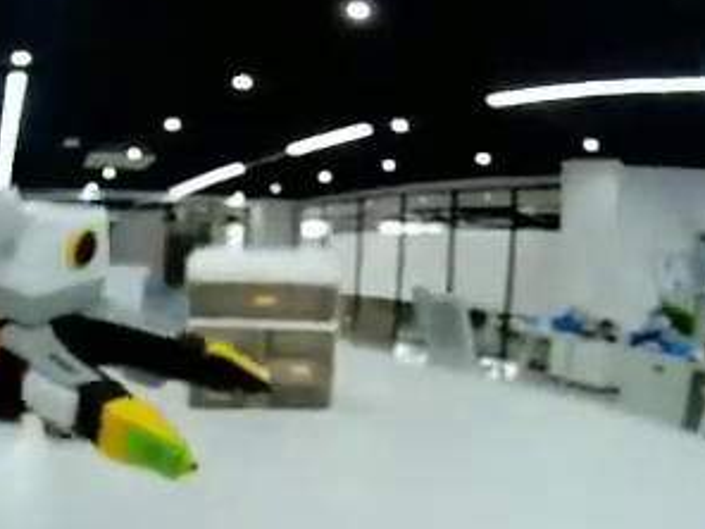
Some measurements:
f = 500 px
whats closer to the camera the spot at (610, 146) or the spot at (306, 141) the spot at (610, 146)
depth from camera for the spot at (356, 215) about 6.47 m
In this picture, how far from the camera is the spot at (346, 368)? about 1.17 m
